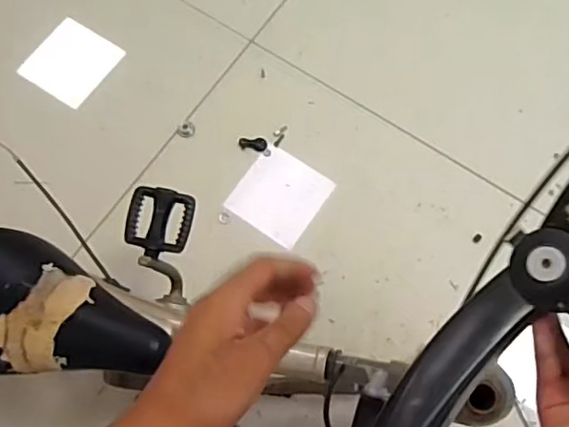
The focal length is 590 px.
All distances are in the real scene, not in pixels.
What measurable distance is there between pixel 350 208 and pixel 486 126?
27.1 cm

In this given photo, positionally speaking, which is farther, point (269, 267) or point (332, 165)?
point (332, 165)

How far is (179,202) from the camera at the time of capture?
2.345 feet

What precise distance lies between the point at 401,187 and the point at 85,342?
1.854ft

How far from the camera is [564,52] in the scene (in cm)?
96.5

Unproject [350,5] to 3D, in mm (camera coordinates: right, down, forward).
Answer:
(122, -376, 1071)

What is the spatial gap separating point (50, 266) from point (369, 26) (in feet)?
2.426

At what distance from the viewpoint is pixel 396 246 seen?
0.904 metres

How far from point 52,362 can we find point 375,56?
29.40 inches

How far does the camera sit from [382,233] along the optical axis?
0.917m

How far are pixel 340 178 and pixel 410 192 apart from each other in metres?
0.115

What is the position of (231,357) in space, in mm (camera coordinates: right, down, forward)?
(-28, 79, 322)

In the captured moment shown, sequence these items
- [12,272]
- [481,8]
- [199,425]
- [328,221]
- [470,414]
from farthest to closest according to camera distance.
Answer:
[481,8], [328,221], [12,272], [470,414], [199,425]

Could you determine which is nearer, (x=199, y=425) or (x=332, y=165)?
(x=199, y=425)

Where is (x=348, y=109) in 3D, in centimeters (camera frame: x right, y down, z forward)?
(11.1, -17.8, 100.4)

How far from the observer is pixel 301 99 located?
1010mm

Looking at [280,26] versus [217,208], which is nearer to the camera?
[217,208]

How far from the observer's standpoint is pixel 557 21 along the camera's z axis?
98.5cm

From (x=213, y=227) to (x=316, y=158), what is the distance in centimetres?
20.0

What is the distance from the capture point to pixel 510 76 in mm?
986

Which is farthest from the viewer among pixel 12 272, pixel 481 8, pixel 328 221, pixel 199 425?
pixel 481 8

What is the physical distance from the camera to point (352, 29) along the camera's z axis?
1.057 meters

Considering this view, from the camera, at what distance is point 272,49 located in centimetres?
104.3
